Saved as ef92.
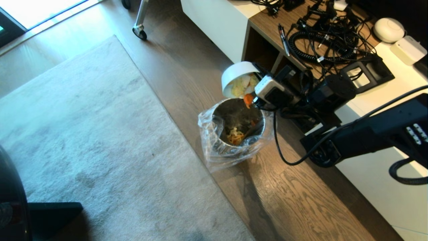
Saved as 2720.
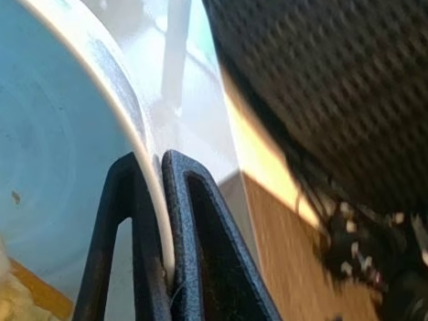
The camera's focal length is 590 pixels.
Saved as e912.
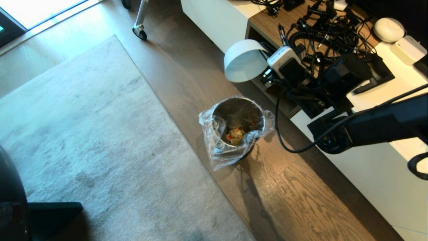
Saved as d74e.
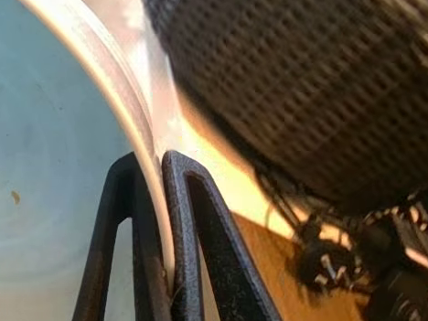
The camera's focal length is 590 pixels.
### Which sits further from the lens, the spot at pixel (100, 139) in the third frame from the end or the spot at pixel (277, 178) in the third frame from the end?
spot at pixel (277, 178) in the third frame from the end

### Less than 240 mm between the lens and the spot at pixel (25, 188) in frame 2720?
Yes.

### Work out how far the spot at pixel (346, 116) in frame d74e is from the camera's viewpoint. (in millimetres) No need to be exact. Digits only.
442

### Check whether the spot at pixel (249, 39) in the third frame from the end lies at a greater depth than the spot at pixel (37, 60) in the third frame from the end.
Yes.

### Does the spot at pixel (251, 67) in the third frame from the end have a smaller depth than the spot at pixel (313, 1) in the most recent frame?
No.

